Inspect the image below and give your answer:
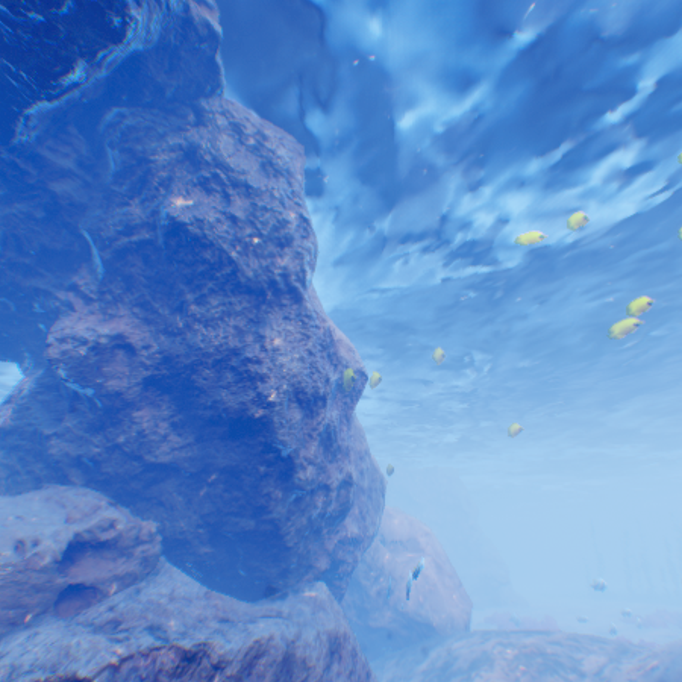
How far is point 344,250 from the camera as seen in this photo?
14.6 metres

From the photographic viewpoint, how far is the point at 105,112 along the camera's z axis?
28.4 feet

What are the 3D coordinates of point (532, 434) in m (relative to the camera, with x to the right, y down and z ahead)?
(14.61, 7.13, 35.14)

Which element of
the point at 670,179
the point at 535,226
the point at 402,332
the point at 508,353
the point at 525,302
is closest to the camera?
the point at 670,179

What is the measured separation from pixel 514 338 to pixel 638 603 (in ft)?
109

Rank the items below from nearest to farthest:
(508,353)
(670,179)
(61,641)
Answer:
(61,641) < (670,179) < (508,353)

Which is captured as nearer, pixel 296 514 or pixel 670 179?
pixel 296 514

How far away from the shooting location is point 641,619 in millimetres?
26235

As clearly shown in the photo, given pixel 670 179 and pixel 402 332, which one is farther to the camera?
pixel 402 332

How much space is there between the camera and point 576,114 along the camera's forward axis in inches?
397

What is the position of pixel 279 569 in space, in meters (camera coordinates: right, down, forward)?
(-1.25, 4.80, 9.92)

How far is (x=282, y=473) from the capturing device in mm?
9254

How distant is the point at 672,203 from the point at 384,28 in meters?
8.83

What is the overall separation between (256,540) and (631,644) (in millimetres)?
11426

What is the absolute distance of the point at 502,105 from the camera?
9980mm

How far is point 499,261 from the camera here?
14883 mm

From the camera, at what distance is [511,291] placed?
1648cm

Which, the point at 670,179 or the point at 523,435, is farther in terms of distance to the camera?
the point at 523,435

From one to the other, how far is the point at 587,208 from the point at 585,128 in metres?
2.77

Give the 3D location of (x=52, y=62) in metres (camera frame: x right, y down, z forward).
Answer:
(-3.21, -3.09, 6.07)

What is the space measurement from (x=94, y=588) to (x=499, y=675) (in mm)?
8941

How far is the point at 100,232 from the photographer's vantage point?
29.8ft

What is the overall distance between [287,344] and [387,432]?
26.8 metres
